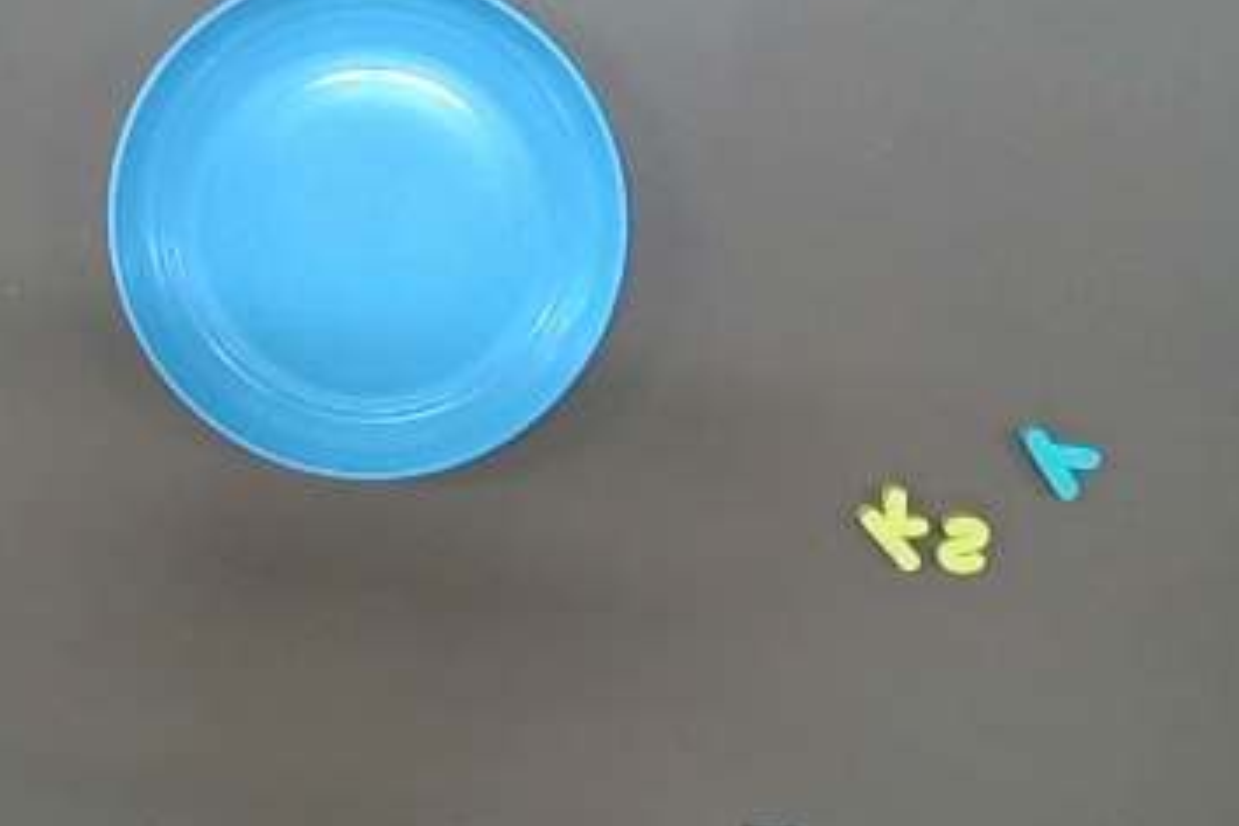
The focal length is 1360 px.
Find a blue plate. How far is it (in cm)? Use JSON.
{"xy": [369, 225], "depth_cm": 53.4}
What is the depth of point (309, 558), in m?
0.569
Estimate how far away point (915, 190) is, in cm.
53.4
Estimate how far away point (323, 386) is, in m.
0.545
